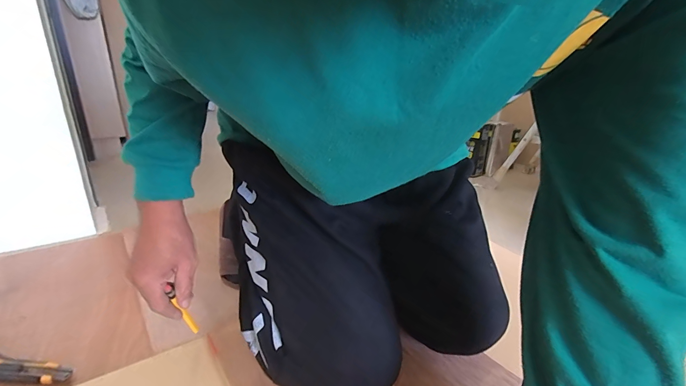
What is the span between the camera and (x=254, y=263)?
40.3 cm

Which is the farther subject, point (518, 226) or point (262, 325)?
point (518, 226)

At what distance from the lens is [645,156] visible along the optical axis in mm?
193

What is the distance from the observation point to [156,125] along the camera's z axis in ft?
1.199

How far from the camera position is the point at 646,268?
0.666 feet

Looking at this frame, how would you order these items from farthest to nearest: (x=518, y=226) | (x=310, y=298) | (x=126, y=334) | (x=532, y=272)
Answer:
1. (x=518, y=226)
2. (x=126, y=334)
3. (x=310, y=298)
4. (x=532, y=272)

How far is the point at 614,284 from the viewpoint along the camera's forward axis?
209mm

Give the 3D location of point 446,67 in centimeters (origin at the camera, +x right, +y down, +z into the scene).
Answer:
(5.8, -7.0, 18.2)

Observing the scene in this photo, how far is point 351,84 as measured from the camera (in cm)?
19.5

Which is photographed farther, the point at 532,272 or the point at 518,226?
the point at 518,226

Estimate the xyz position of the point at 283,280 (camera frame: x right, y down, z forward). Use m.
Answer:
(-0.069, 0.101, 0.375)

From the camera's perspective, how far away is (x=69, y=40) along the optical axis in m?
1.543

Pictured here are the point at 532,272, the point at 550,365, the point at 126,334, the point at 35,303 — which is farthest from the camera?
the point at 35,303

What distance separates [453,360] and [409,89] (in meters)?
0.405

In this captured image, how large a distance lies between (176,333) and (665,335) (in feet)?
1.864

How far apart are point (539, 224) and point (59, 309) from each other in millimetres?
775

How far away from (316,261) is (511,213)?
127.3 cm

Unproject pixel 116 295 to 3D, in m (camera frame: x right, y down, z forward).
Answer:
(-0.441, 0.200, 0.629)

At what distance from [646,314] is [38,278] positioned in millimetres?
948

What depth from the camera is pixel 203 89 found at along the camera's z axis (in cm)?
20.6

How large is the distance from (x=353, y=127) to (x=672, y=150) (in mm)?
182

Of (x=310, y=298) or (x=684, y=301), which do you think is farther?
(x=310, y=298)

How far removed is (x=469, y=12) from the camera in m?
0.164
